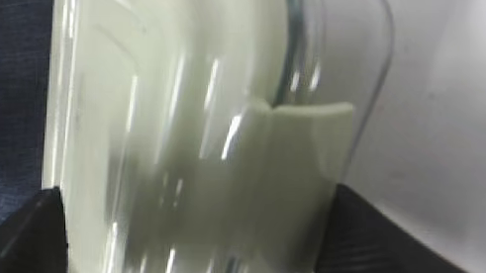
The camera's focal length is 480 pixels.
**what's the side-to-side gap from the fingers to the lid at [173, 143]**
0.3 centimetres left, more or less.

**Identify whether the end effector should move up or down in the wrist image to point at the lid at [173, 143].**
Camera frame says up.

